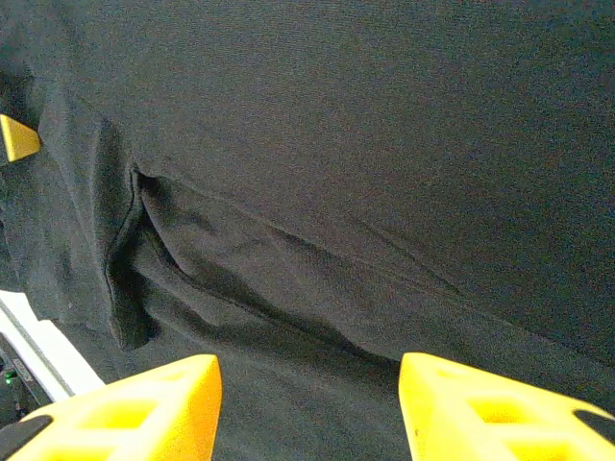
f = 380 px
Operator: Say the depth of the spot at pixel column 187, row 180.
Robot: about 8 inches
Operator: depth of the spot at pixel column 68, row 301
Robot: about 12 inches
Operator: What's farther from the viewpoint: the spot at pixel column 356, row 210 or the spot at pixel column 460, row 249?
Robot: the spot at pixel column 356, row 210
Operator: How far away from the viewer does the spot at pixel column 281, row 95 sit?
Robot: about 6 inches
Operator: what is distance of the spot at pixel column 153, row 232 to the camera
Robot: about 9 inches
